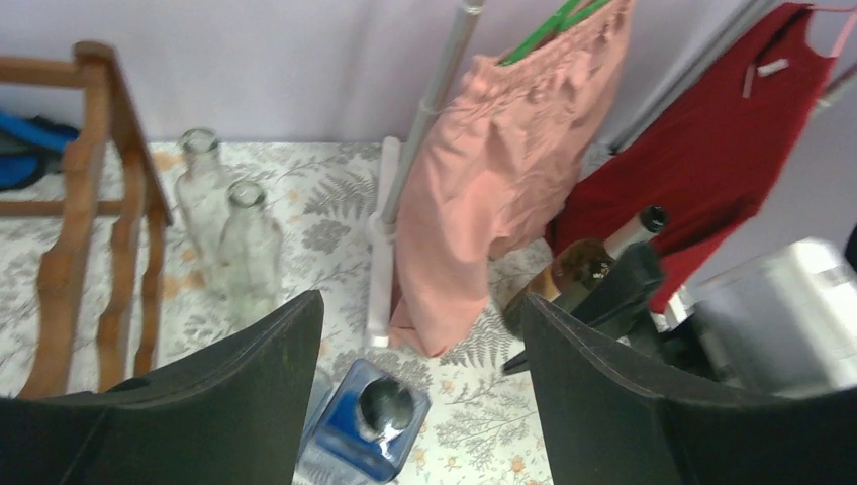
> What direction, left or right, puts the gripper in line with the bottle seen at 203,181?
The bottle seen at 203,181? left.
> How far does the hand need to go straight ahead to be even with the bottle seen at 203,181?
Around 21.7 centimetres to go.
